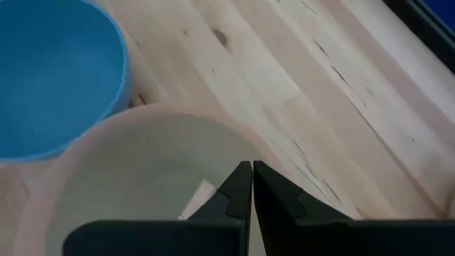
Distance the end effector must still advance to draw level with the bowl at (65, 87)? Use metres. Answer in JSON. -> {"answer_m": 0.143}
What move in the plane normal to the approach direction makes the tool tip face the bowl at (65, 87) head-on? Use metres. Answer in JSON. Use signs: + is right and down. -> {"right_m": -0.181, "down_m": -0.013}
